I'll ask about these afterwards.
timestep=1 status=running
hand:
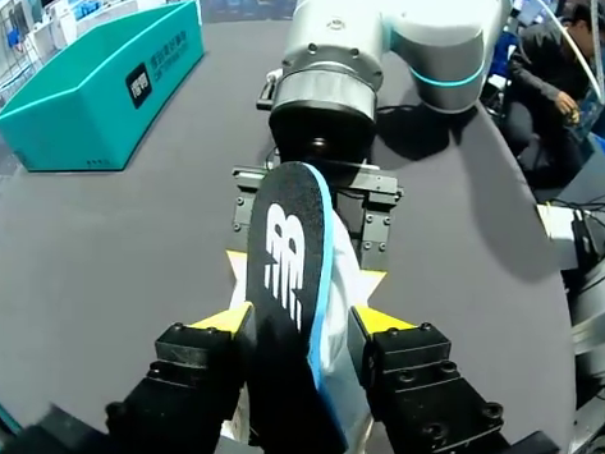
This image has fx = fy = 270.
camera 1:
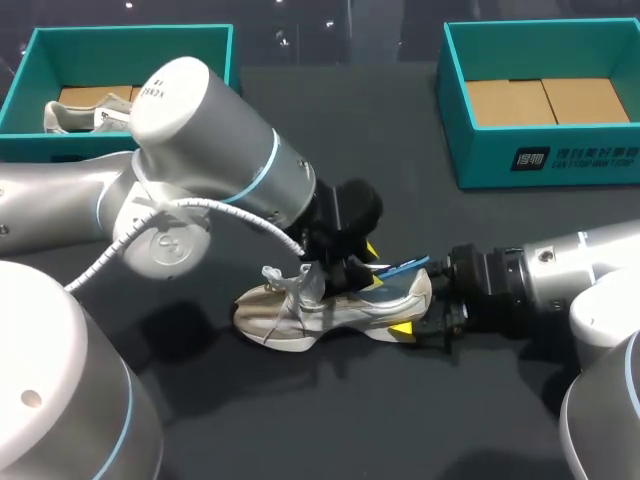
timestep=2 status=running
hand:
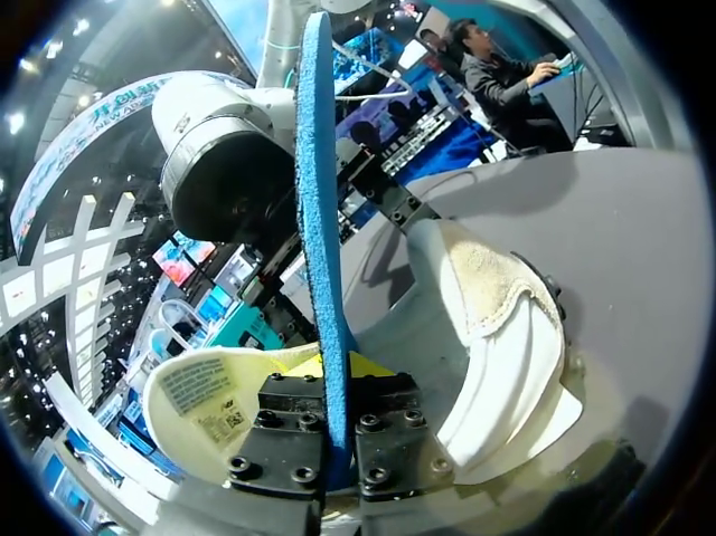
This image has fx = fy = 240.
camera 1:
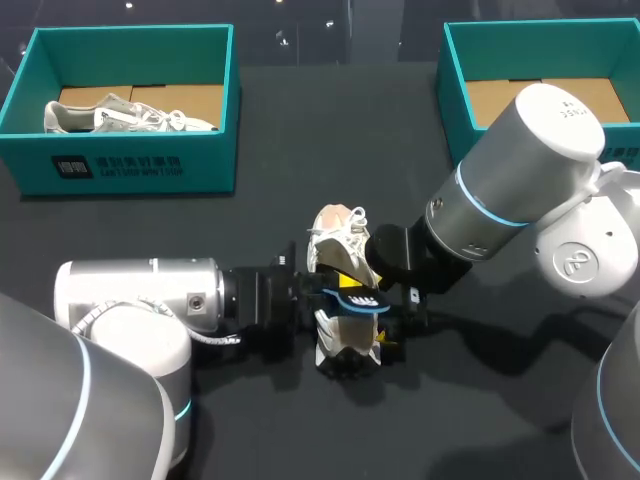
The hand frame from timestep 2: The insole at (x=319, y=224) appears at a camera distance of 0.060 meters.
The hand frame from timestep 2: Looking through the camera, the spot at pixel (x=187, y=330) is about 4.334 meters away.
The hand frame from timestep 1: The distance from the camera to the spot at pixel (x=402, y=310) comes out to 0.232 meters.
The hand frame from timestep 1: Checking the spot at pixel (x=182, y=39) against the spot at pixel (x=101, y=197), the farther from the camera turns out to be the spot at pixel (x=182, y=39).
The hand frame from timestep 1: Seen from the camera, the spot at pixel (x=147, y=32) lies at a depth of 0.274 meters.
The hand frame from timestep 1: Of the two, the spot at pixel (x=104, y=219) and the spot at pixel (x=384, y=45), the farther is the spot at pixel (x=104, y=219).
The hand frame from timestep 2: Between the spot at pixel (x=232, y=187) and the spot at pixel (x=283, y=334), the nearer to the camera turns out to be the spot at pixel (x=232, y=187).
